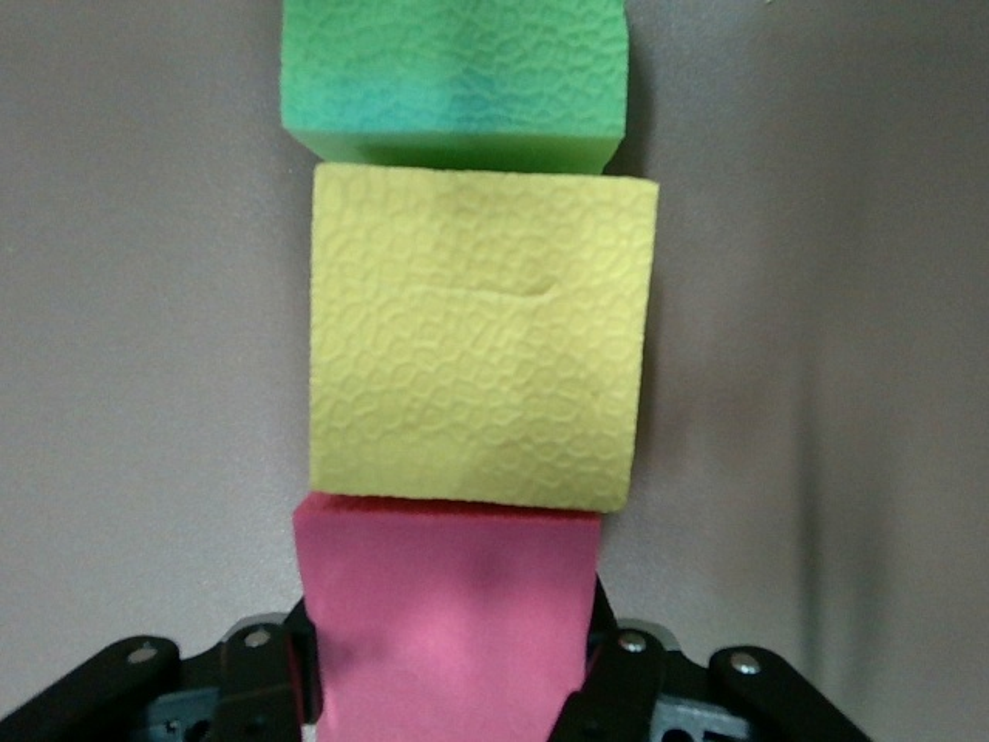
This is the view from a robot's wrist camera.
Would you mind estimating how wide the yellow block at [479, 297] is? Report lengths in inches.
Answer:
approximately 2.4 in
What distance separates the yellow block at [479, 297] from the camera? Report lengths in inches.
Answer:
approximately 4.3 in
How far does the green block at [424, 84] sit from the yellow block at [479, 297]? Report lengths in inches.
Answer:
approximately 1.5 in
